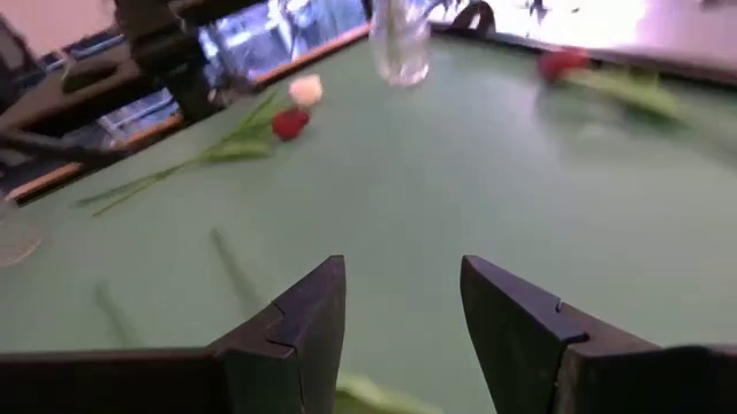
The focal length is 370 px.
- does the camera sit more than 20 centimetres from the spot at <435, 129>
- yes
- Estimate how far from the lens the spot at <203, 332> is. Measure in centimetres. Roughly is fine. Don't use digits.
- twenty-six centimetres
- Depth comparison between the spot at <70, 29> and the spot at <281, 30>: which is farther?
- the spot at <281, 30>
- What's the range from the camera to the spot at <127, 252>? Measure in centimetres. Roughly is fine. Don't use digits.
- thirty-seven centimetres
